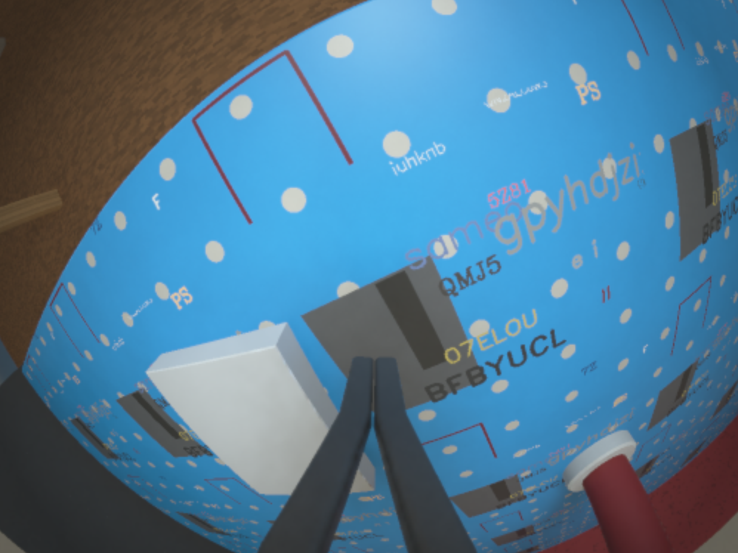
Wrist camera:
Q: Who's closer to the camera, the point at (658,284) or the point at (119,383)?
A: The point at (658,284)
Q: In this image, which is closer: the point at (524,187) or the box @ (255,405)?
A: The point at (524,187)
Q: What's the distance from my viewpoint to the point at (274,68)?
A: 10.0 cm
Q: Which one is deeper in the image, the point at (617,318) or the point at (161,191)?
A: The point at (617,318)
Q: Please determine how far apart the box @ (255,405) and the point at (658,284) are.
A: 26.9 cm
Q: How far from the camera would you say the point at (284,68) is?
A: 10.0 cm
